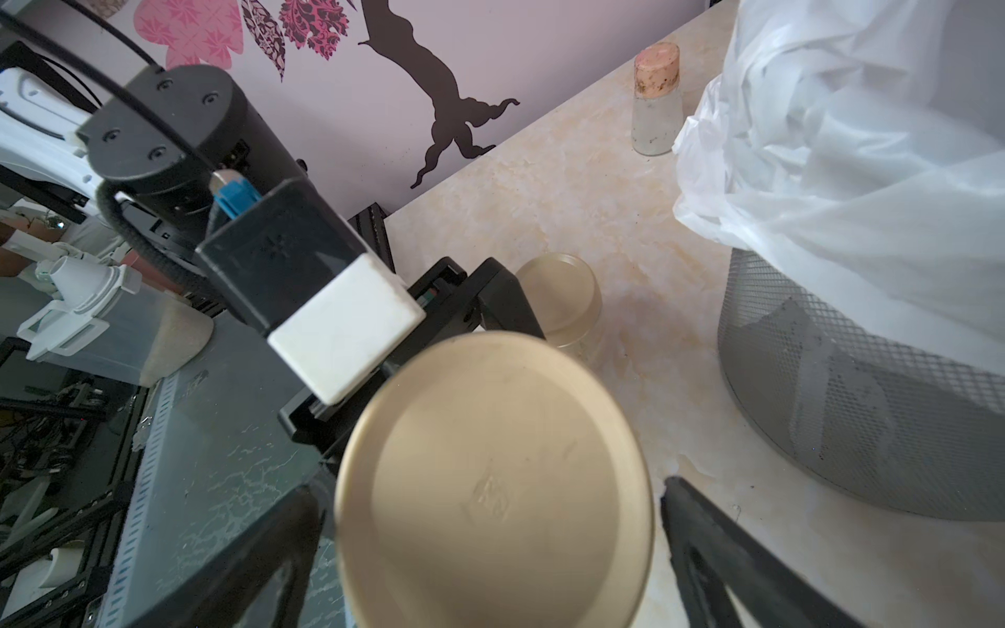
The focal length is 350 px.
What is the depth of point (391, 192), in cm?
70.6
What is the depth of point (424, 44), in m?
0.554
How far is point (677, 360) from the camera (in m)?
0.355
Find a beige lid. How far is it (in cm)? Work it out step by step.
Pixel: (493, 502)
Endpoints: (338, 479), (647, 479)
Size in the image = 647 - 338 = 309 px
Physical size ≈ 7.7 cm
Depth = focal length · physical size / size in the image = 350 · 7.7 / 309 = 8.7 cm
